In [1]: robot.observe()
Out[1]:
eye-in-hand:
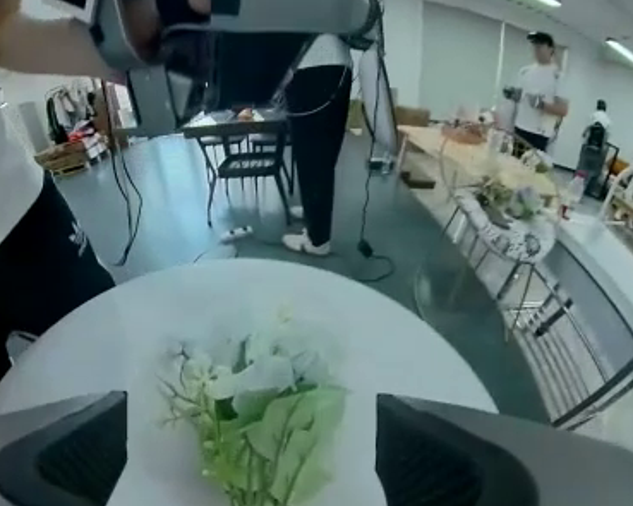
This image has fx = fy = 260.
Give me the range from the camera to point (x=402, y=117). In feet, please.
11.9

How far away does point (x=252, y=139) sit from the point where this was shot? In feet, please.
5.7

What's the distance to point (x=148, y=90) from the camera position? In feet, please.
0.4

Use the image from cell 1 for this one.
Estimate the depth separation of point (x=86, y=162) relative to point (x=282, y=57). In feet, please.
7.8

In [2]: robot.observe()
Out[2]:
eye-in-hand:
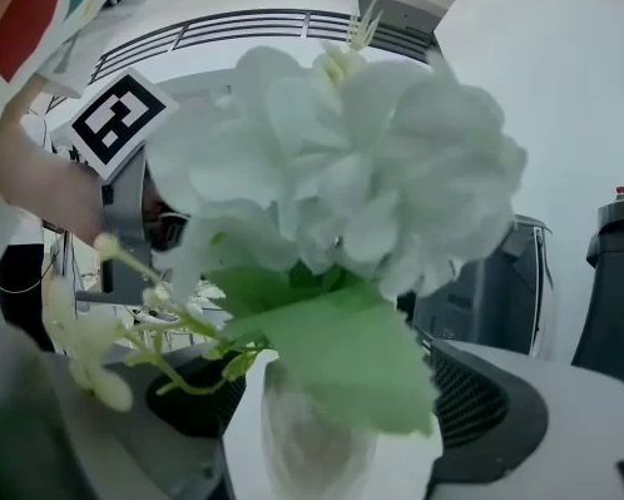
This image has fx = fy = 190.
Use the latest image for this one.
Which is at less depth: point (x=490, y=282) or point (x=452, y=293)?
point (x=490, y=282)

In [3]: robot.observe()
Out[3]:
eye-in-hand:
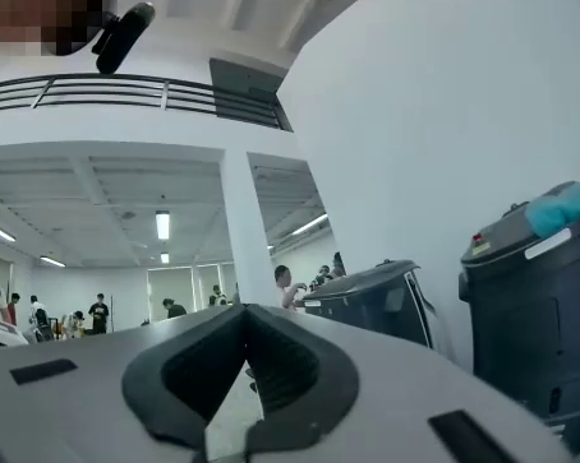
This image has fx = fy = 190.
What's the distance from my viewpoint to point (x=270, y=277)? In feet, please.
4.6

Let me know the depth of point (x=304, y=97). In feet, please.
6.8

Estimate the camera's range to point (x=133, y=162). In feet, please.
5.1

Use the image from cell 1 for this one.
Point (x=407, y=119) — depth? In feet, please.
11.9

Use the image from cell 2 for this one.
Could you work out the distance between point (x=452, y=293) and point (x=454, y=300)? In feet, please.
0.1

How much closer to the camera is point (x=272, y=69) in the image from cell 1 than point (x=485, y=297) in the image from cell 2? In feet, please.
1.3

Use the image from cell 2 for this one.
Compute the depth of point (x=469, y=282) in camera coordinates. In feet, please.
1.9

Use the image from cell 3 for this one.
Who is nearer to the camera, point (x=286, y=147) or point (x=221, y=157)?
point (x=221, y=157)

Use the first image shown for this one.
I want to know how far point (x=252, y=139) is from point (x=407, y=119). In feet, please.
9.3

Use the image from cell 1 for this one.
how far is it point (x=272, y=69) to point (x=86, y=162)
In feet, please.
13.1

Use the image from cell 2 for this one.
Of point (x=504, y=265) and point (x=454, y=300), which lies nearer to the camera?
point (x=504, y=265)

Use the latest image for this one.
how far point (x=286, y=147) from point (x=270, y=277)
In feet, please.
4.8

